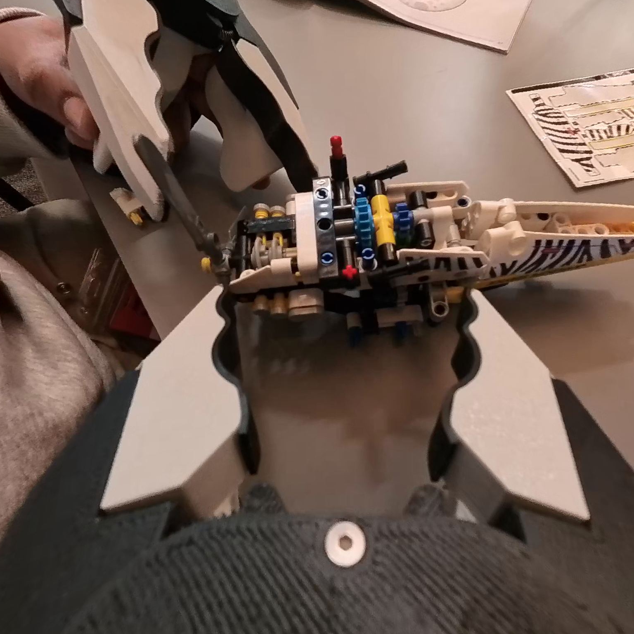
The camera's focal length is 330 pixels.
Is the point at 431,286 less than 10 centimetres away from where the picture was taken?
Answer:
nope
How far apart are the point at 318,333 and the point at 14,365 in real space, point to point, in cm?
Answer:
It comes to 16.6 centimetres.
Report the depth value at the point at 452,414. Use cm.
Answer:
Around 7.3 centimetres.
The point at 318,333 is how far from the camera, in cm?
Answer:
18.1 centimetres from the camera.
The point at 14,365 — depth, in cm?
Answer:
19.7 centimetres, roughly.
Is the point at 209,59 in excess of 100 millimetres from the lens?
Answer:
yep
